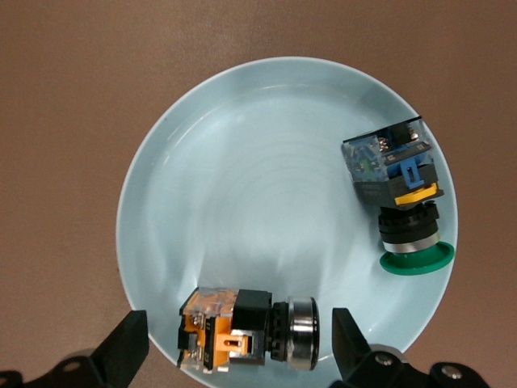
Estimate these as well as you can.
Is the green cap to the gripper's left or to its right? Looks like right.
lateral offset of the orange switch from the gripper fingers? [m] 0.002 m right to line up with the orange switch.
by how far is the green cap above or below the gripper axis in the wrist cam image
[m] That's 0.029 m up, gripper frame.
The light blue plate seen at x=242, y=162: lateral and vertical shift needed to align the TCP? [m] 0.000 m right and 0.081 m up.
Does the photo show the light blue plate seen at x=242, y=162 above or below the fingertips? In the photo, the light blue plate seen at x=242, y=162 is above the fingertips.
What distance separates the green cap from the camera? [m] Approximately 0.163 m.
